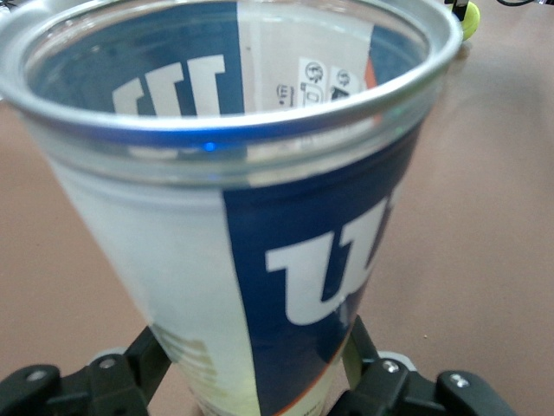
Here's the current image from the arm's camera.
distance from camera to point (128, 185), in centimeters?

Roughly 6.7 cm.

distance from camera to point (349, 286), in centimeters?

Roughly 10.1 cm.

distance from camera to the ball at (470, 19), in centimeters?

Roughly 57.2 cm.

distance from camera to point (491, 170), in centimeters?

Roughly 36.5 cm.

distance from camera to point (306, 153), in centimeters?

Roughly 6.7 cm.

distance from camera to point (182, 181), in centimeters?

Roughly 6.5 cm.

